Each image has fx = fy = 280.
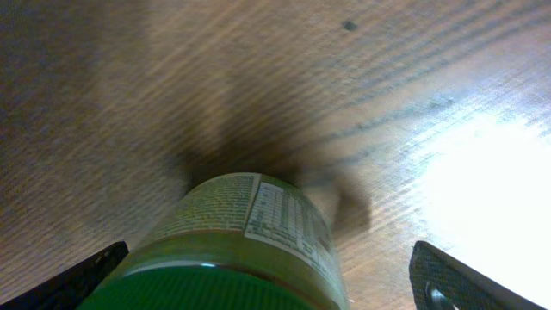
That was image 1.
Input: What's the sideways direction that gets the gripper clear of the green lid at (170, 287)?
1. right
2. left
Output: 1
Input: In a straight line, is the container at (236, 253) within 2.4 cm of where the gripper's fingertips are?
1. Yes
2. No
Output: 2
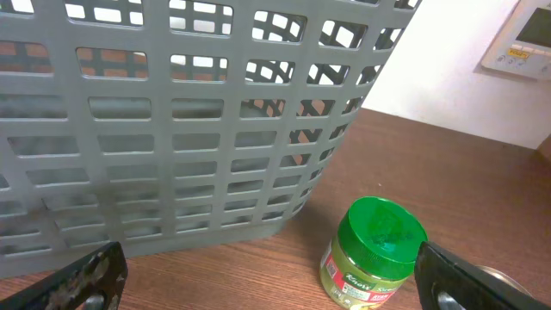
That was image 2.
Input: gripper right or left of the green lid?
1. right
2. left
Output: 2
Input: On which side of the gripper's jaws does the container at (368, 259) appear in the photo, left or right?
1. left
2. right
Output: 2
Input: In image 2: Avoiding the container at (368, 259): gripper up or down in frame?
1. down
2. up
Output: 2
